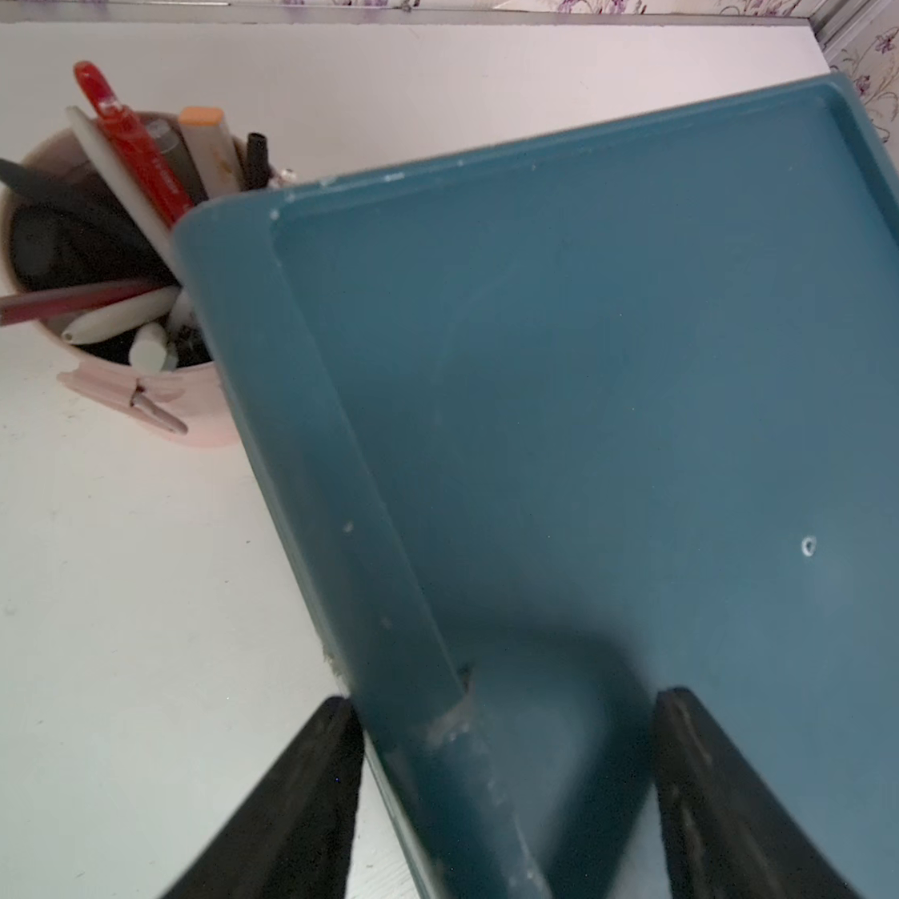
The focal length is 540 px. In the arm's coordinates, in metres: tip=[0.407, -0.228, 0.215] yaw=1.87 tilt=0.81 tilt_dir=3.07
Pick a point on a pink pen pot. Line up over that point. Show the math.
Pink pen pot: pixel (176, 403)
Spot straight below the gripper: (511, 716)
Gap right in the picture: about -0.085 m
Gap up in the picture: about 0.081 m
Picture right, in the arm's axes = (cos(yaw), sin(yaw)) = (cos(1.87), sin(1.87)) = (-0.295, 0.956)
Picture up, in the arm's axes = (-sin(yaw), cos(yaw)) = (-0.956, -0.295)
Move = gap right * picture right + gap up * picture up = -0.085 * (-0.295, 0.956) + 0.081 * (-0.956, -0.295) = (-0.052, -0.105) m
Target = tip + move = (0.407, -0.228) + (-0.052, -0.105) = (0.355, -0.333) m
Distance to move = sqrt((-0.052)^2 + (-0.105)^2) = 0.117 m
Lined up to begin with (within 0.02 m)? 0.117 >= 0.02, so no
